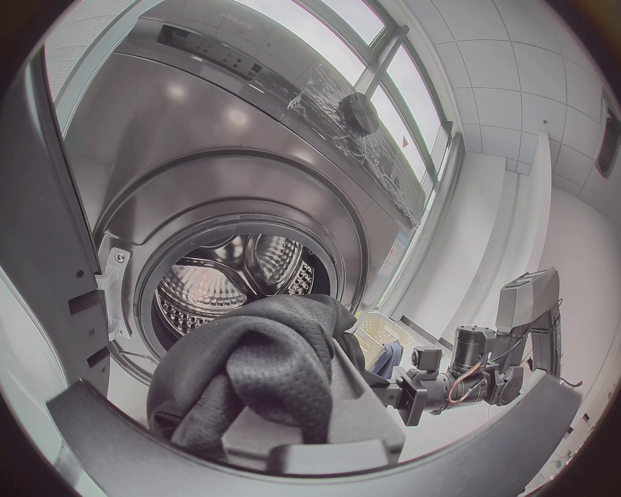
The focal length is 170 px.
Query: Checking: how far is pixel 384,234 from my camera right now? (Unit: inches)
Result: Close to 12.3 in.
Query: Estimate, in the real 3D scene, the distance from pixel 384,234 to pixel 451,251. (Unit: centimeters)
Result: Best guess: 217.5 cm.
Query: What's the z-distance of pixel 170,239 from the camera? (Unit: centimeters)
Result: It's roughly 14.2 cm from the lens.
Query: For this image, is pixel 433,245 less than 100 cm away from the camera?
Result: No
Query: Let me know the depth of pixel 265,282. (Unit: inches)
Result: Pixel 265,282 sits about 22.7 in away.
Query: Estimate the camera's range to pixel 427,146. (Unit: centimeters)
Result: I'd estimate 151.2 cm.
